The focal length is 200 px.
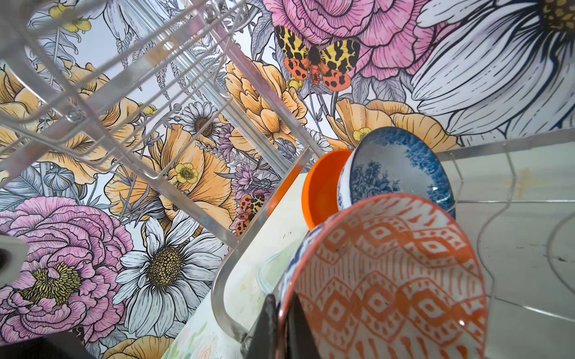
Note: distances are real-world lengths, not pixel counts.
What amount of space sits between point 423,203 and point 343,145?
0.383 meters

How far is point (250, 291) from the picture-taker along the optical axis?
0.426m

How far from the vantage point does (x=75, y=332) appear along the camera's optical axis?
48.9 centimetres

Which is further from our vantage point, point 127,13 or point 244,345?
point 127,13

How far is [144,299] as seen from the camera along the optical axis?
0.551 metres

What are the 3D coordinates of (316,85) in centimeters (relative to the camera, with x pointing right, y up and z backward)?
(6.5, 18.7, -38.2)

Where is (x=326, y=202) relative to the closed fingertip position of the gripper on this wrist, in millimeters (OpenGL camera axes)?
(52, 37, -136)

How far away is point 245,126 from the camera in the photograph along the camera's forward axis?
65.1cm

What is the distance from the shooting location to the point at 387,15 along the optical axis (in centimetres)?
23.7

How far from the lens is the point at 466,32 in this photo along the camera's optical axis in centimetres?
20.7

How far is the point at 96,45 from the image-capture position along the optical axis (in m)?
0.499

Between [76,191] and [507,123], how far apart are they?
80.7cm

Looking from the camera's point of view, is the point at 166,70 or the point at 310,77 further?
the point at 166,70

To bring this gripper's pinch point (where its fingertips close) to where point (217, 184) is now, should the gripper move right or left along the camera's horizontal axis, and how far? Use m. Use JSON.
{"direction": "left", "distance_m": 0.202}

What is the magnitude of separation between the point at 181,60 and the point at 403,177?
0.641 m

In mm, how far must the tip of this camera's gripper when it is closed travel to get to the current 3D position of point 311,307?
24

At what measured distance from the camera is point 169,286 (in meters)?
0.578

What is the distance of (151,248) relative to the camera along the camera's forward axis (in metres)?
0.558

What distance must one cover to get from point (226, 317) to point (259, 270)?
0.780ft

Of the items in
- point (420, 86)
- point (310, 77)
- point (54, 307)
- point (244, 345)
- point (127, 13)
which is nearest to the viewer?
point (244, 345)

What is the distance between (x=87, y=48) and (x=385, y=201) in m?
0.733

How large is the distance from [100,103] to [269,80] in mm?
353

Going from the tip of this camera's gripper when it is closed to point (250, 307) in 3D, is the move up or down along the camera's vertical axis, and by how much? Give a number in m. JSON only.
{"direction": "down", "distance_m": 0.163}

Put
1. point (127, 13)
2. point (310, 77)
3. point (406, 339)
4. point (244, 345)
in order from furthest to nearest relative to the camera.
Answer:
point (127, 13) > point (310, 77) > point (244, 345) > point (406, 339)

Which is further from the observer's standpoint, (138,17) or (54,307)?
(138,17)

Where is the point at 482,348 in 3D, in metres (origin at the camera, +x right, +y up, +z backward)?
(0.095, -0.070, -0.095)

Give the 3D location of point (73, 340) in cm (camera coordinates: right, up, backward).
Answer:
(-17.7, -11.9, -17.0)
